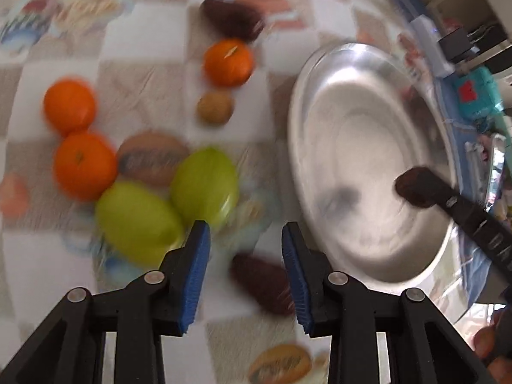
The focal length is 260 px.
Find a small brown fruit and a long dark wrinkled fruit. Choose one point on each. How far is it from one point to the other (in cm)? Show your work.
Small brown fruit: pixel (214, 107), depth ≈ 16.4 cm
Long dark wrinkled fruit: pixel (260, 277), depth ≈ 14.8 cm
Difference across the image ≈ 10.8 cm
Depth difference = 16.4 − 14.8 = 1.6 cm
Straight-line distance = √(difference across the image² + depth difference²) = √(10.8² + 1.6²) = 10.9 cm
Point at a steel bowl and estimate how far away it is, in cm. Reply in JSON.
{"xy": [362, 124], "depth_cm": 23.6}
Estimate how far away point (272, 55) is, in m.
0.215
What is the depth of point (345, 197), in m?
0.207
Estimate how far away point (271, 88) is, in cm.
20.6
